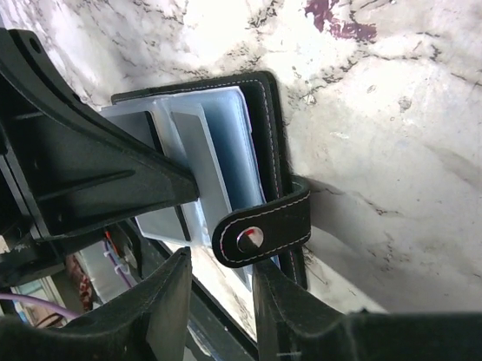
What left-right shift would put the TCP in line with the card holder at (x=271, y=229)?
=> right: 0.019 m
